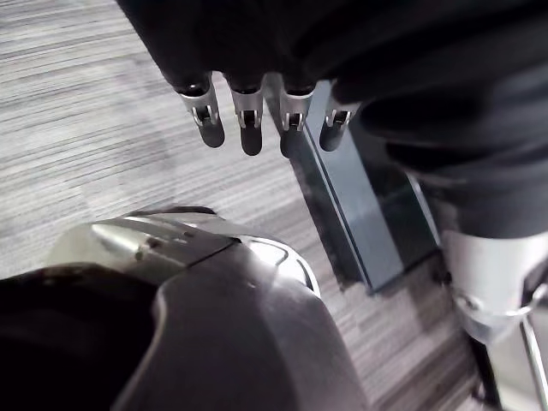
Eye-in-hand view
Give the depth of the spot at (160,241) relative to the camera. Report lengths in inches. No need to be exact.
7 in
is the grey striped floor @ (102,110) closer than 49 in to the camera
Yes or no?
yes
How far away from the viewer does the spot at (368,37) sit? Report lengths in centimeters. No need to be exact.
6 cm
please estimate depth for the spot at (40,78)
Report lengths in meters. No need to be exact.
0.51 m
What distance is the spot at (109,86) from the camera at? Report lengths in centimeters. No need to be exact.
55 cm
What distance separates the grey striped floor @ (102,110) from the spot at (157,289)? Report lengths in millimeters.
582 mm
